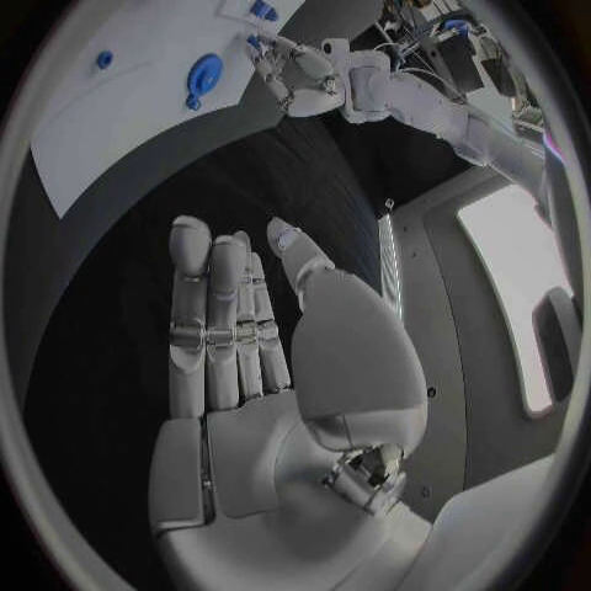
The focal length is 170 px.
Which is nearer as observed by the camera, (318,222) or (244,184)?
(244,184)

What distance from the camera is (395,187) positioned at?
2.299 metres

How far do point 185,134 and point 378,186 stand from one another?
3.112 metres

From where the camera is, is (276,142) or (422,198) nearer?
(276,142)

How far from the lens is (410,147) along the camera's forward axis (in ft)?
5.752

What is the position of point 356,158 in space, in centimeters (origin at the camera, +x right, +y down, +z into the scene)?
(110.9, -183.3, 229.6)

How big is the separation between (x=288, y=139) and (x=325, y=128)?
131.2 cm

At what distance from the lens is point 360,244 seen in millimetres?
1819

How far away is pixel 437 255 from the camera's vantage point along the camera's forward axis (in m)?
1.470

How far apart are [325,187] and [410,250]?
138.2 cm

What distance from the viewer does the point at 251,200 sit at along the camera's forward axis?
0.824 m

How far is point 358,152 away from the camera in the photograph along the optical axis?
7.270 ft

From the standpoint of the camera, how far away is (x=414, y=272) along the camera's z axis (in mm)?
1668

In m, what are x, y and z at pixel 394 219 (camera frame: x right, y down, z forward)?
(1.810, -1.042, 2.436)

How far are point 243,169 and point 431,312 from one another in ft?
6.131

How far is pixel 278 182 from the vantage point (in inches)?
39.74

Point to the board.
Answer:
[123,124]

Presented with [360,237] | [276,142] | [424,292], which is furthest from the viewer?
[360,237]
